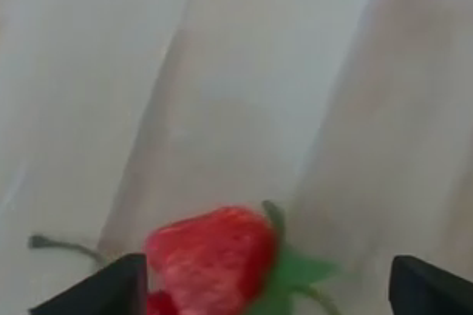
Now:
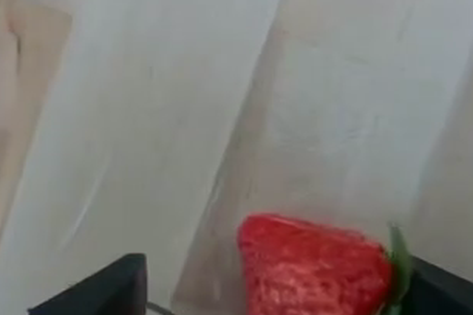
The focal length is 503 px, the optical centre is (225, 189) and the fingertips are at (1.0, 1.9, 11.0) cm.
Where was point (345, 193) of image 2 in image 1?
[238, 176]
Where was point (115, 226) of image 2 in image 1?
[38, 207]
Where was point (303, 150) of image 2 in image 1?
[201, 143]
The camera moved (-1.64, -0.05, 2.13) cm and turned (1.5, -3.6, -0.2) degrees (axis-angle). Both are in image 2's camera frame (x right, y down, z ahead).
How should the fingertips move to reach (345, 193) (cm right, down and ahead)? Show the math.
Match in image 1: (238, 176)
Lens distortion: small
Corrected for the turn = (238, 176) rotated by (-1.5, 3.6, 0.2) degrees = (270, 189)
Parallax in x = 270 - 345 = -75 px
Pixels from centre = 270 - 225 = 45 px
Depth = (focal length × move right - pixels from centre × move ahead) / parallax = (503 × (-1.64) - 45 × 2.13) / (-75) = (-824.92 - 95.85) / (-75) = -920.77 / (-75) = 12.3 cm
Right of the camera = (x - centre x) × depth / focal length = (345 - 225) × 12.3 / 503 = 2.9 cm
Down from the camera = (y - centre y) × depth / focal length = (193 - 189) × 12.3 / 503 = 0.1 cm
Offset = (right, down, depth) - fingertips = (2.9, 0.1, 12.3) - (1.0, 1.9, 11.0) = (1.9, -1.8, 1.3) cm
Between the fingers? no
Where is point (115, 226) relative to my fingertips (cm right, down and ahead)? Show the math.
Match in image 1: (38, 207)
Lens distortion: small
Corrected for the turn = (38, 207) rotated by (-1.5, 3.6, 0.2) degrees = (73, 219)
Parallax in x = 73 - 115 = -42 px
Pixels from centre = 73 - 225 = -152 px
Depth = (focal length × move right - pixels from centre × move ahead) / parallax = (503 × (-1.64) - (-152) × 2.13) / (-42) = (-824.92 - (-323.76)) / (-42) = -501.16 / (-42) = 11.9 cm
Right of the camera = (x - centre x) × depth / focal length = (115 - 225) × 11.9 / 503 = -2.6 cm
Down from the camera = (y - centre y) × depth / focal length = (226 - 189) × 11.9 / 503 = 0.9 cm
Offset = (right, down, depth) - fingertips = (-2.6, 0.9, 11.9) - (1.0, 1.9, 11.0) = (-3.6, -1.0, 0.9) cm
Between the fingers? maybe
